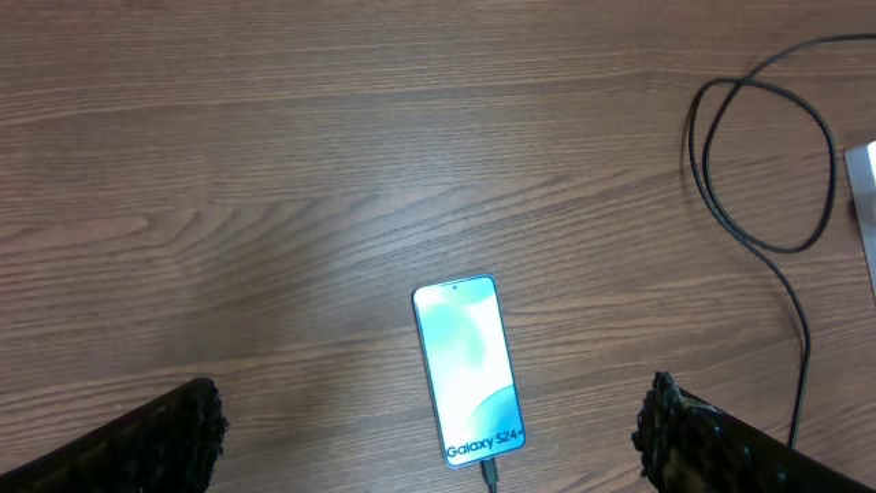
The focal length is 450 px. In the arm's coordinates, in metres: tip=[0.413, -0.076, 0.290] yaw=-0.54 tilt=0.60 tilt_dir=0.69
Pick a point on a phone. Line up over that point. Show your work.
Phone: at (467, 355)
Spot straight below the gripper: (362, 320)
Offset right in the picture ≈ 0.091 m
Offset up in the picture ≈ -0.031 m
Picture right, in the arm's axes = (cos(yaw), sin(yaw)) = (cos(-0.54), sin(-0.54)) = (0.858, -0.514)
Picture up, in the arm's axes = (-sin(yaw), cos(yaw)) = (0.514, 0.858)
Move = offset right · picture right + offset up · picture up = 0.091 · (0.858, -0.514) + (-0.031) · (0.514, 0.858) = (0.062, -0.073) m
Target = tip + move = (0.413, -0.076) + (0.062, -0.073) = (0.475, -0.149) m
Length of the move = √(0.062² + (-0.073)²) = 0.096 m
Lined up before moving (within 0.02 m)? 0.096 ≥ 0.02, so no
